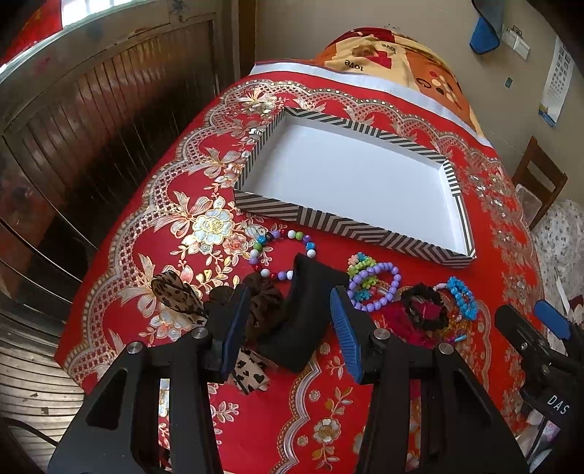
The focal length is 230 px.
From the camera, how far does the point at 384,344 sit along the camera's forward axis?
0.070 m

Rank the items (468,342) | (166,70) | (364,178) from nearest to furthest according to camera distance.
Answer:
(468,342), (364,178), (166,70)

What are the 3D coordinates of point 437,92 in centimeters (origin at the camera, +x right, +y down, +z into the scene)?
(42.0, -41.3, 43.1)

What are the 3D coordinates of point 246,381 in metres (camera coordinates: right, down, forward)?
(-0.033, 0.111, 0.148)

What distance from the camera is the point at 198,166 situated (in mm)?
318

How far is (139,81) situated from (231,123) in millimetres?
240

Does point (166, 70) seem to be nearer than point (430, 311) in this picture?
No

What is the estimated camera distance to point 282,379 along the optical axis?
18.6 centimetres

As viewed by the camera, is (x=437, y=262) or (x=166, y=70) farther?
(x=166, y=70)

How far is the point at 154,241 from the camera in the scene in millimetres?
248

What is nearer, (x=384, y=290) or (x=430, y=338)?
(x=430, y=338)

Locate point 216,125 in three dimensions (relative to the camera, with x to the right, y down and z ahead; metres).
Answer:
(-0.139, -0.218, 0.377)

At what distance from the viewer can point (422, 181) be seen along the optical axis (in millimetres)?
339

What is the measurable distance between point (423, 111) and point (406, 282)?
0.451 m

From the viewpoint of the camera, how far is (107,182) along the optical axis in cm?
32.6

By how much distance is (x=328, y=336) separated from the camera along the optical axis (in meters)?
0.211

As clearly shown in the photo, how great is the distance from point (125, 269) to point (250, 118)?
0.347m

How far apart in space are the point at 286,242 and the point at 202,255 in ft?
0.323

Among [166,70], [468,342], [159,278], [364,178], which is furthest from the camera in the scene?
[166,70]

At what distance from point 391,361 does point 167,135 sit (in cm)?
61.8

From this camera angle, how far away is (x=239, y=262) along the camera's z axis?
24.4 cm

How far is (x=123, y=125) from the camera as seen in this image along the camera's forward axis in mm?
319

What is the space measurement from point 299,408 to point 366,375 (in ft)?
0.525
